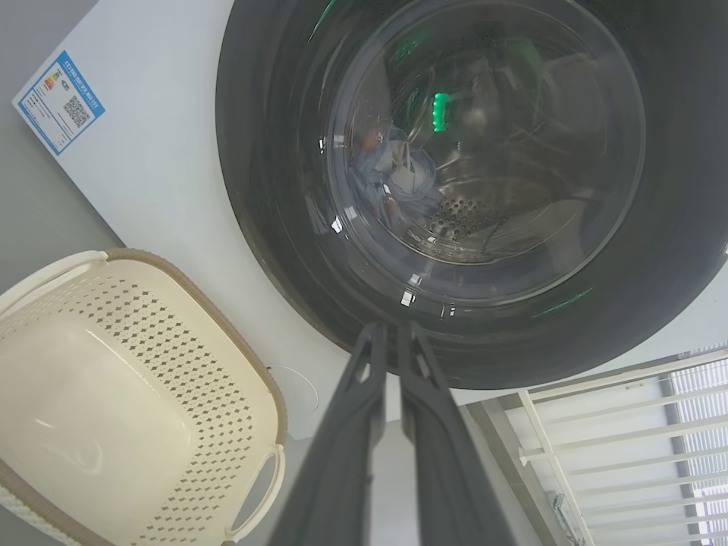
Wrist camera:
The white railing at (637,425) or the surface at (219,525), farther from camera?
That's the white railing at (637,425).
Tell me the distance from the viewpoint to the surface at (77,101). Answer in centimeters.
Maybe 42.7 cm.
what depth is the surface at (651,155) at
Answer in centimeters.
I'd say 29.7 cm.
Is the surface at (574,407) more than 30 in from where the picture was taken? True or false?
true
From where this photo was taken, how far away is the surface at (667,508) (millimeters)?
1318 mm.
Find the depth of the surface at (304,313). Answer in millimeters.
432 mm or so.
